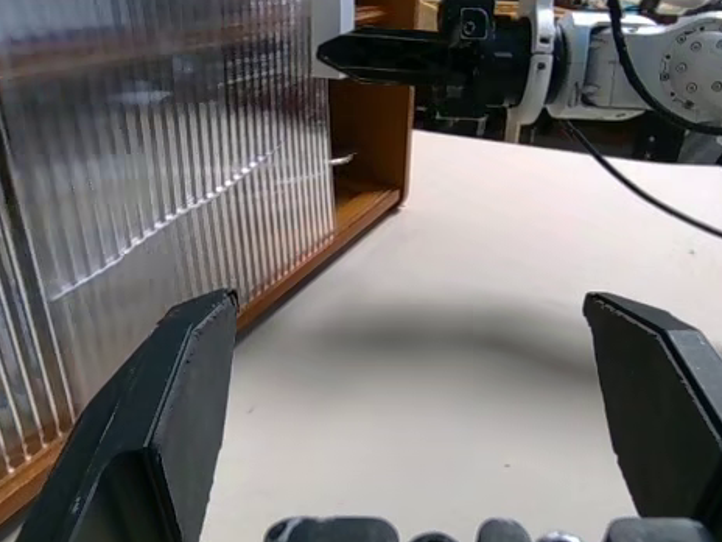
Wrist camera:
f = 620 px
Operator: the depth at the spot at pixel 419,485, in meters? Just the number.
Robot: 0.259
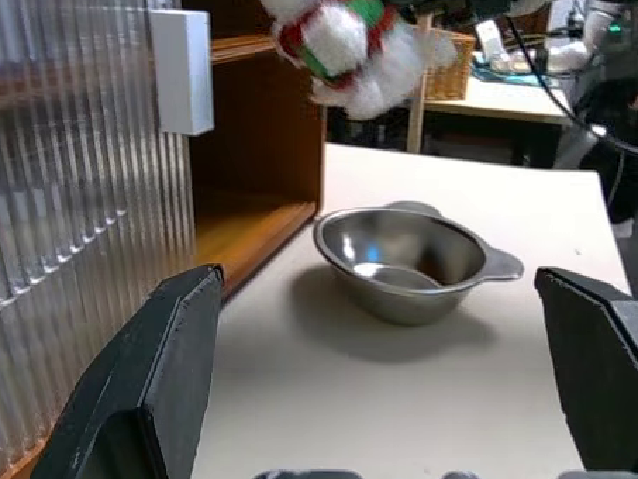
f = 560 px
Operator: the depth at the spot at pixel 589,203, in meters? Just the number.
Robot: 0.614
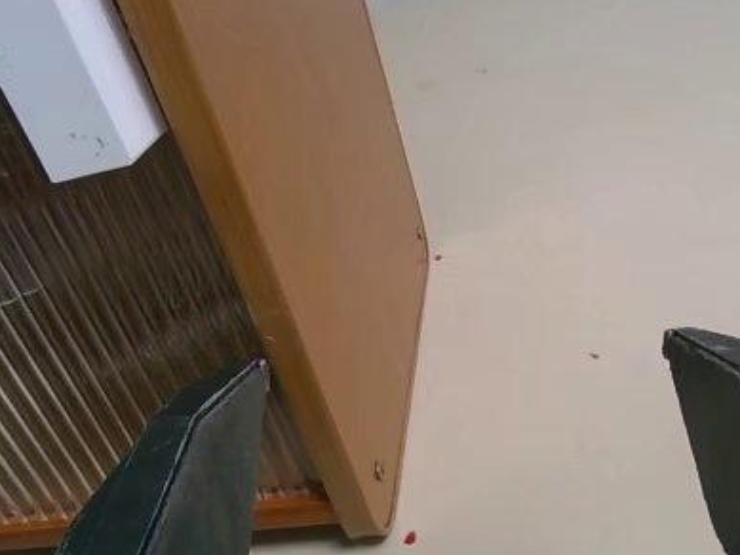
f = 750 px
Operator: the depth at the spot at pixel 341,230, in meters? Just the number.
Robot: 0.206
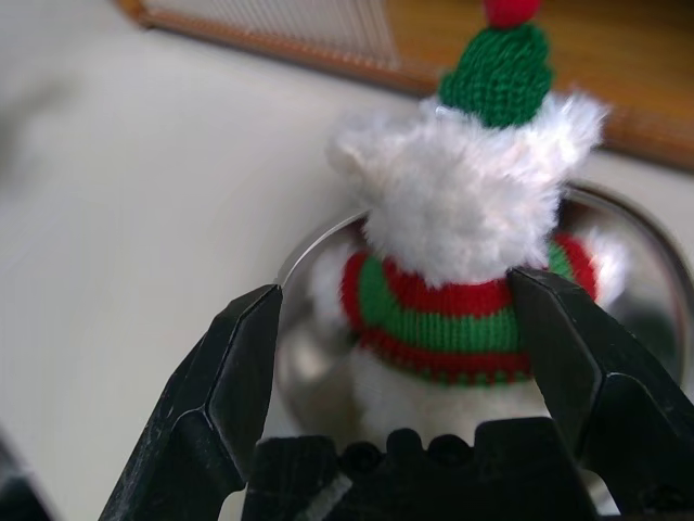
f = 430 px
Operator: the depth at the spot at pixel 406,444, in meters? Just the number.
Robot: 0.063
